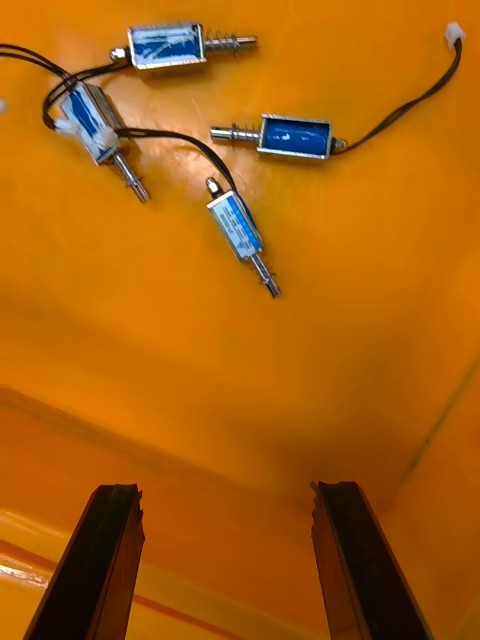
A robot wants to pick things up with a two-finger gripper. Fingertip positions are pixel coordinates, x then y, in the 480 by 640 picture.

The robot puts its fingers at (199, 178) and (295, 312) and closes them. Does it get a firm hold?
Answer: Yes

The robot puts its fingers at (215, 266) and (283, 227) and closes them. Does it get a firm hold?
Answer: Yes

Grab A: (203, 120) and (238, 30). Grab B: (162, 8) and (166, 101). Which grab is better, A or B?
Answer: B

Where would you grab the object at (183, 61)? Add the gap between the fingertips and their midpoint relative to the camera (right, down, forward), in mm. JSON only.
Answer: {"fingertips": [[189, 1], [201, 98]], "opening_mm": 39, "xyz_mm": [-15, -112, 169]}

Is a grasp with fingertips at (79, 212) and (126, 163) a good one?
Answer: No

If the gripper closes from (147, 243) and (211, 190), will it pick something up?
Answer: No

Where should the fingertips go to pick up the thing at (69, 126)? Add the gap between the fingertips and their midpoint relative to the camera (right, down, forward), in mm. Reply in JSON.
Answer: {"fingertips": [[81, 174], [148, 123]], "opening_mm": 39, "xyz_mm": [-53, -73, 178]}

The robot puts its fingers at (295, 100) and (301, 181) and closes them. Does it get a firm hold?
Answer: Yes

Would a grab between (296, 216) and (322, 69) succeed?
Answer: Yes

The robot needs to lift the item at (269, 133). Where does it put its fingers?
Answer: [[262, 183], [277, 92]]

